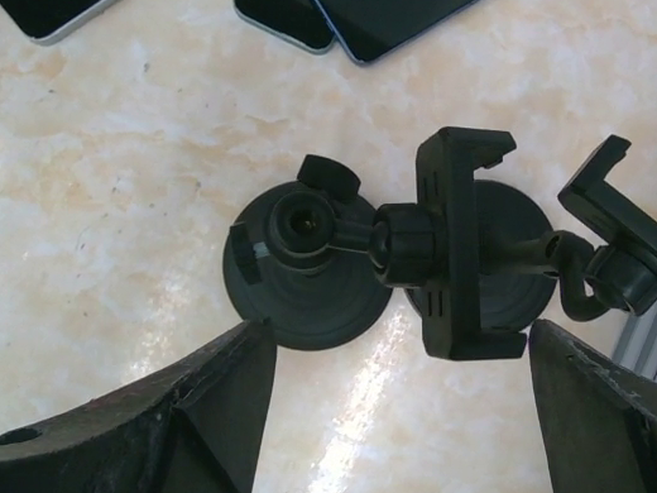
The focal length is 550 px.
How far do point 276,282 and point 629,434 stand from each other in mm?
294

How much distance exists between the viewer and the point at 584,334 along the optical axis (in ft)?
1.249

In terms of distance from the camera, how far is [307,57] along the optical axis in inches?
15.04

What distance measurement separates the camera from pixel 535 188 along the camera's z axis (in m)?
0.379

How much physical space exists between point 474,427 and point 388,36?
278mm

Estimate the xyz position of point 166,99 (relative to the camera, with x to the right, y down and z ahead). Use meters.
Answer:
(-0.104, -0.097, 0.380)

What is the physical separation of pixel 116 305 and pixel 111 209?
6.2 centimetres

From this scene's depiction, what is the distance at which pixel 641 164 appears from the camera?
0.381 meters

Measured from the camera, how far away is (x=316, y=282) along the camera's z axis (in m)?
0.359

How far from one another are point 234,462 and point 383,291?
0.252 m

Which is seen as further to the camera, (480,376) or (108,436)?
(480,376)

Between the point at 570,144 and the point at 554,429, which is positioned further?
the point at 570,144

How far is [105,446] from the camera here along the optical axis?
0.242 feet

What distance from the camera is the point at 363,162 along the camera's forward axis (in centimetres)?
37.9

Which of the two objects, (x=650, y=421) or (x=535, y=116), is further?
(x=535, y=116)

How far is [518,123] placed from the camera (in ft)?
1.250

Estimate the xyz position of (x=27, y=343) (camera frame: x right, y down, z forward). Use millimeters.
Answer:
(-187, 61, 373)

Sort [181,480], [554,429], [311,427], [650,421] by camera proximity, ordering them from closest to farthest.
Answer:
[650,421] → [181,480] → [554,429] → [311,427]

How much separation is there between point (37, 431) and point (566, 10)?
42.3 centimetres

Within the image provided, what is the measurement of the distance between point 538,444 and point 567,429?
0.989ft

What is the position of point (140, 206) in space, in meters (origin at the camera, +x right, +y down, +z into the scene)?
(-0.120, -0.026, 0.377)

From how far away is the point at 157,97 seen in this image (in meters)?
0.380

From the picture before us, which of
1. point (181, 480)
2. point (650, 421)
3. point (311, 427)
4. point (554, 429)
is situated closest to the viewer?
point (650, 421)
